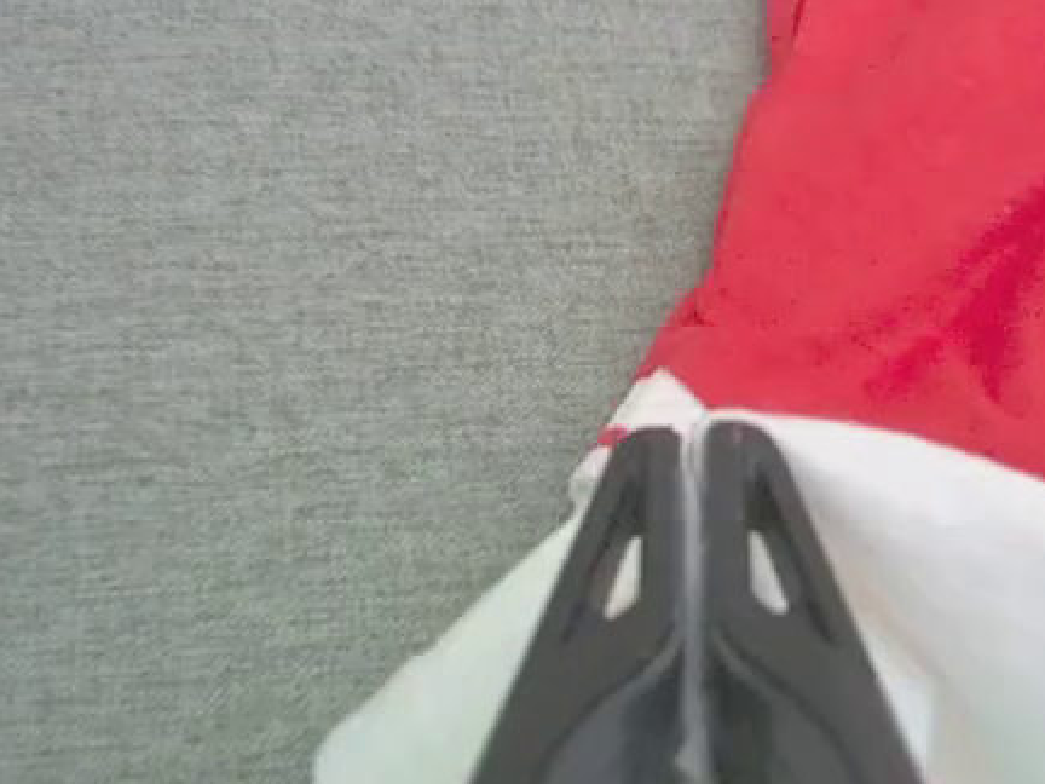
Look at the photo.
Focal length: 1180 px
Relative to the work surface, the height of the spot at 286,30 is 0 centimetres.
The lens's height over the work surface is 15 centimetres.
